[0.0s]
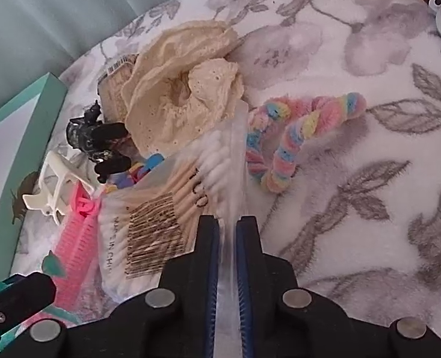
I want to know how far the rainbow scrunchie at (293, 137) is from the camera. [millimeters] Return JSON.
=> {"value_mm": 152}
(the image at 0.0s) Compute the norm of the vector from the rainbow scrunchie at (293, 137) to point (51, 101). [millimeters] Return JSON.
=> {"value_mm": 322}
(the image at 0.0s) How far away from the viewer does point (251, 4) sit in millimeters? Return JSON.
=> {"value_mm": 286}
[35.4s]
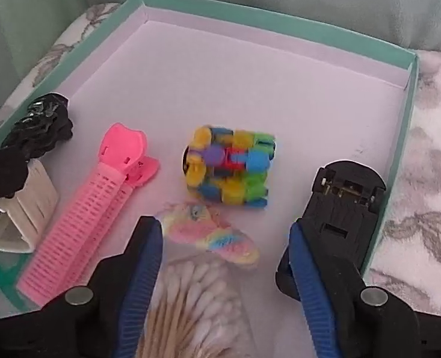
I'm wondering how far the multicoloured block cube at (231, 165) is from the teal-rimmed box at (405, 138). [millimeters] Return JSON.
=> {"value_mm": 92}
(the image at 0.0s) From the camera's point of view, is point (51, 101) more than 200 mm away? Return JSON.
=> {"value": true}
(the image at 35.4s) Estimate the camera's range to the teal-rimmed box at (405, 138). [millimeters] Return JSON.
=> {"value_mm": 175}
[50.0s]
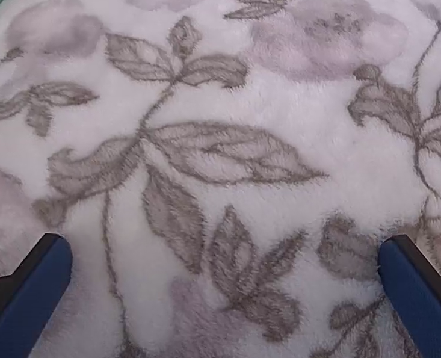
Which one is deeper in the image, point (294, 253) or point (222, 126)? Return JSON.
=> {"value": "point (222, 126)"}
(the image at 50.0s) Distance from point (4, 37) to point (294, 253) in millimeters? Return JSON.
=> {"value_mm": 177}
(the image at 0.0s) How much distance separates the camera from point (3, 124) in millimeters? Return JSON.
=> {"value_mm": 464}
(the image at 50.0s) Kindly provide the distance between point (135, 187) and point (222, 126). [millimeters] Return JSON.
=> {"value_mm": 38}
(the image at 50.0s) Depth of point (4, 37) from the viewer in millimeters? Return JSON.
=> {"value_mm": 163}
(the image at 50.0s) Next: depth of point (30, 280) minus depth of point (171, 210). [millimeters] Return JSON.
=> {"value_mm": -35}
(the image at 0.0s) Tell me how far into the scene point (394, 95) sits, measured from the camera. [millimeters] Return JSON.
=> {"value_mm": 173}
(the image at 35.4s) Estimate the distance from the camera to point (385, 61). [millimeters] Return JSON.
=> {"value_mm": 221}
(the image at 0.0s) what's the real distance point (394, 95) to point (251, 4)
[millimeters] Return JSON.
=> {"value_mm": 167}
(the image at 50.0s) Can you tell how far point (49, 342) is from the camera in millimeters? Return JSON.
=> {"value_mm": 99}
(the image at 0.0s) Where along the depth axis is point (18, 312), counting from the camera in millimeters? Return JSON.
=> {"value_mm": 154}
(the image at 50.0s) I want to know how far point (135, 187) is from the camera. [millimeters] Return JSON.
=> {"value_mm": 123}
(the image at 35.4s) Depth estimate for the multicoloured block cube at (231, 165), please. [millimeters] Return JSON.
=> {"value_mm": 179}
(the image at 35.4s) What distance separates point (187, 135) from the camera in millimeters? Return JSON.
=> {"value_mm": 229}
